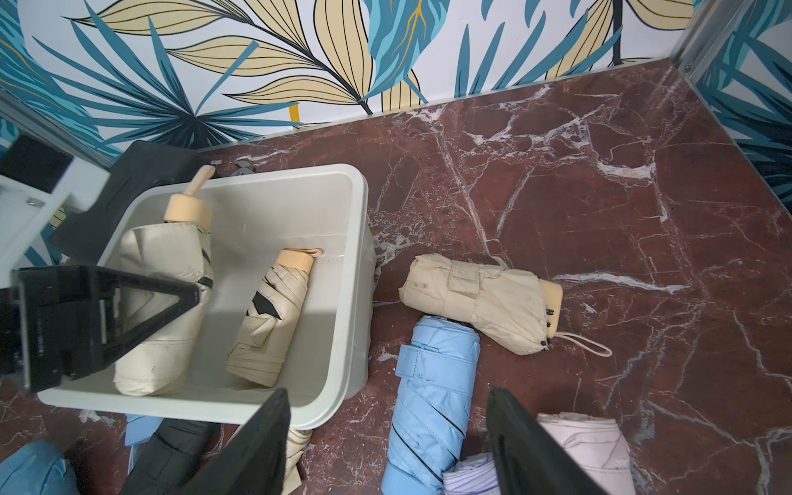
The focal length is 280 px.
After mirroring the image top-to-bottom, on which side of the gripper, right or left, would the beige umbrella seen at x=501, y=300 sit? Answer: right
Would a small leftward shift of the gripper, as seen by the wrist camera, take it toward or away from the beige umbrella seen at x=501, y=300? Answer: away from
